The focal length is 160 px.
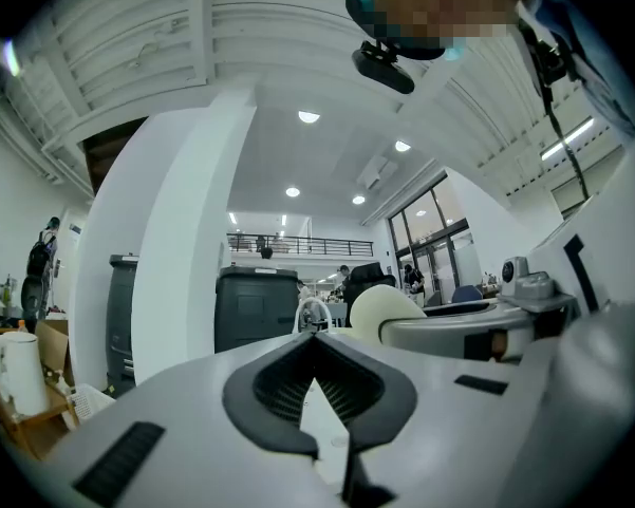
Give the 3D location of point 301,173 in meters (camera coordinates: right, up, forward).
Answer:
(-0.531, 2.762, 5.114)

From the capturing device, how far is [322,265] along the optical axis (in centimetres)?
649.5

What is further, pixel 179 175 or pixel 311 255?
pixel 311 255

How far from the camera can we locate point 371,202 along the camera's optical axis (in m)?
6.50

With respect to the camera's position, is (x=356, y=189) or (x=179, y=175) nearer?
(x=179, y=175)

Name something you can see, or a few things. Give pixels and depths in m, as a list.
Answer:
- soap (377, 306): 0.124 m

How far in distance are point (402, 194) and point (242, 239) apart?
649.1 centimetres

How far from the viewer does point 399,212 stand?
640.0cm

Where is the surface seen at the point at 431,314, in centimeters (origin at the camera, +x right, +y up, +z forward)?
(10.8, -5.6, 12.7)

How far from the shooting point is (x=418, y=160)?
4.59 meters

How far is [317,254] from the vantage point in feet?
21.53

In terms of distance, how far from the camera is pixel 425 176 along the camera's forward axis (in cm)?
464.3

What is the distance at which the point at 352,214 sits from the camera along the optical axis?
728.6 centimetres

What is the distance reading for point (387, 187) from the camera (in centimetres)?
576.0

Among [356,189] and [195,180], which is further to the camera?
[356,189]

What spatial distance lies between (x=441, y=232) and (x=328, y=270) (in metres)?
4.40

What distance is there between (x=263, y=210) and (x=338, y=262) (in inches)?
154.08

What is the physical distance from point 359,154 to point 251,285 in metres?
5.28
